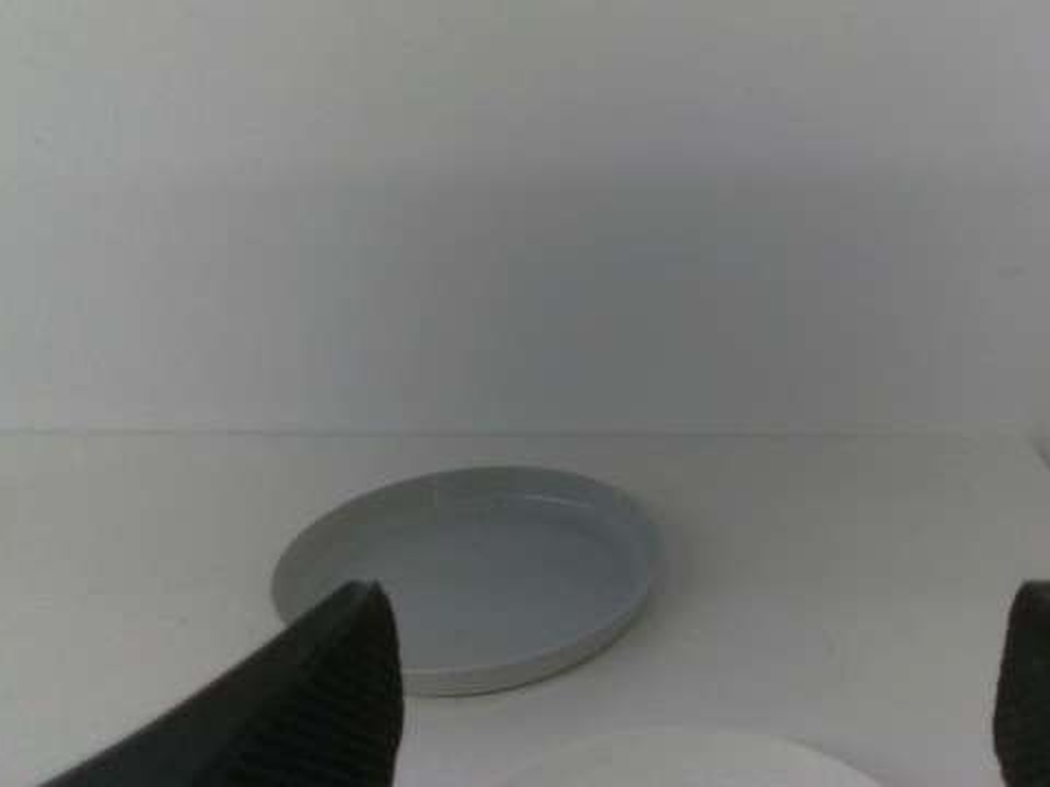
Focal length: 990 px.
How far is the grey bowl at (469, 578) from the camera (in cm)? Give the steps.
Actual size ≈ 18.7 cm
Edges: (276, 613), (660, 549)
Size in pixels = √((660 - 276)² + (613 - 549)²) = 389 px
Depth = focal length · actual size / size in pixels = 990 · 18.7 / 389 = 47.6 cm
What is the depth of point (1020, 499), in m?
0.581
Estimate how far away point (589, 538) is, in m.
0.541
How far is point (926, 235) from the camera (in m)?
0.608
